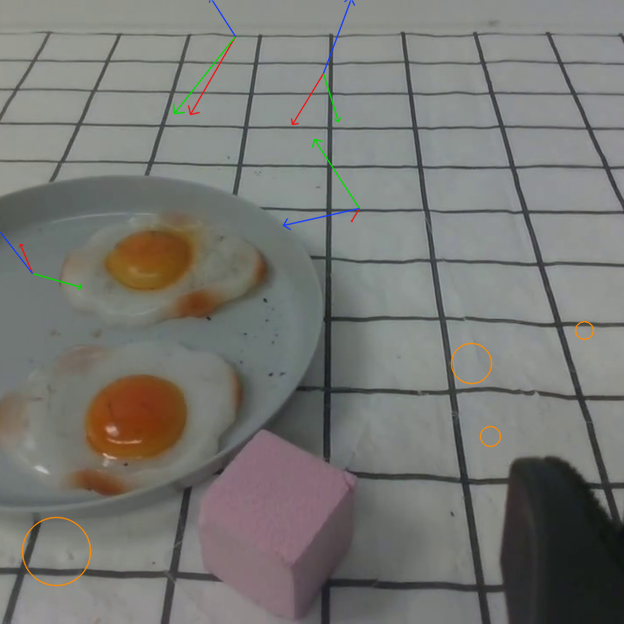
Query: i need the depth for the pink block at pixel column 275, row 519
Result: About 22.2cm
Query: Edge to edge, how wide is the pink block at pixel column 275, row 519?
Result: About 4.7cm
